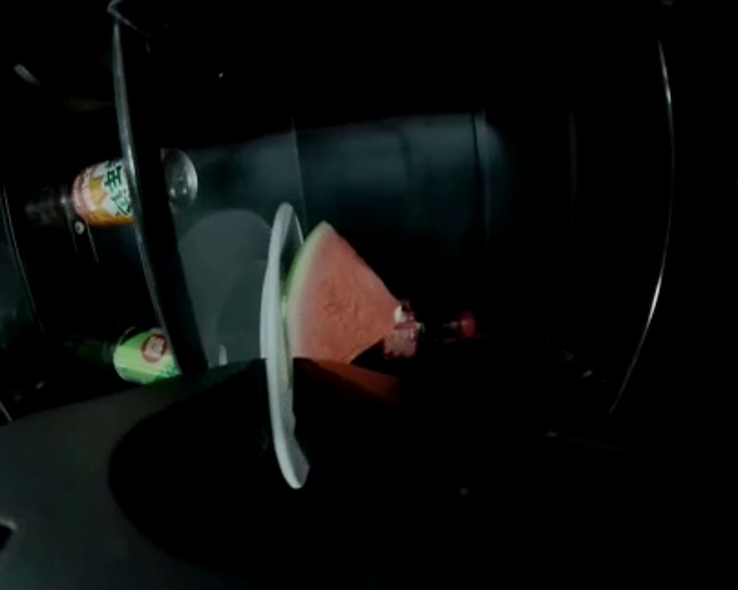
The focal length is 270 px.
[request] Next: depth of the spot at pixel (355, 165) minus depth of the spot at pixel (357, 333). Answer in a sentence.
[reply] Behind the spot at pixel (357, 333), at a greater camera distance, sits the spot at pixel (355, 165), by 102 mm.
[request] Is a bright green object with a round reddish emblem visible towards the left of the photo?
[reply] Yes, it is visible.
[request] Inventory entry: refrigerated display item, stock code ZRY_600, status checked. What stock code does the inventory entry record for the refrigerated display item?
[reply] The recorded stock code is ZRY_600.
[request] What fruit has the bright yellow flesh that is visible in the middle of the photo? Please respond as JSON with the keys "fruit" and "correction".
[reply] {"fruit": "watermelon", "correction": "The flesh is red, not yellow."}
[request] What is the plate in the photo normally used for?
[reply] A plate is normally used for holding and serving food.
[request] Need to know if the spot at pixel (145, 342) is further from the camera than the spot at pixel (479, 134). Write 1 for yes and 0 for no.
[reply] 0
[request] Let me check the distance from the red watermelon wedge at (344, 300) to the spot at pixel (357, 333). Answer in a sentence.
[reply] The spot at pixel (357, 333) lies at a distance from the red watermelon wedge at (344, 300) of about 21 mm.
